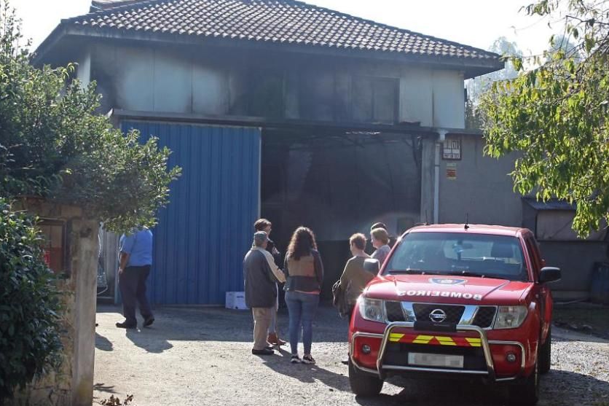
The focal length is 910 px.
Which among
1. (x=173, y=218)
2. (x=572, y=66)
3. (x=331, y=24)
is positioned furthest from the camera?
(x=331, y=24)

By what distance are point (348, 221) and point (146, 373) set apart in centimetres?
1252

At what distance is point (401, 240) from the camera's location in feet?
33.5

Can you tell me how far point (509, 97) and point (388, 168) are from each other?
36.5 ft

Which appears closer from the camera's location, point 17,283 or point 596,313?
point 17,283

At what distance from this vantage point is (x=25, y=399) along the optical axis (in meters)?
7.41

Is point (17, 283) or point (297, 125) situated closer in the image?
point (17, 283)

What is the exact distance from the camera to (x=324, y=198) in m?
22.8

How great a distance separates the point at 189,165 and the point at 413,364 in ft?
33.6

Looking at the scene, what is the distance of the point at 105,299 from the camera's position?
17.3 metres

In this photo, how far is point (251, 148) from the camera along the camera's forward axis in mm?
18423

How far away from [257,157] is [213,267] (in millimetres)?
2399

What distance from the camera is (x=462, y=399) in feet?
30.0

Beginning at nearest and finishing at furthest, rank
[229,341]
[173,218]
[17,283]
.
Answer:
1. [17,283]
2. [229,341]
3. [173,218]

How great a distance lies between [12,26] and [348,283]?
495 centimetres

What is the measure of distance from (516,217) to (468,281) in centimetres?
1158

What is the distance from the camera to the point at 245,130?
1837 centimetres

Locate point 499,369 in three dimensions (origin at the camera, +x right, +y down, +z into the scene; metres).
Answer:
(1.76, 1.51, 8.28)

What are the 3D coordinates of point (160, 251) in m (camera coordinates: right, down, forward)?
(-2.81, 0.94, 17.67)

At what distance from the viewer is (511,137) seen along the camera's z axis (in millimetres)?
10420

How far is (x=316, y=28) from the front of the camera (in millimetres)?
22515

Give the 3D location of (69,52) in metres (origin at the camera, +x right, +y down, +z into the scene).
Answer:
(-5.41, -3.48, 20.78)
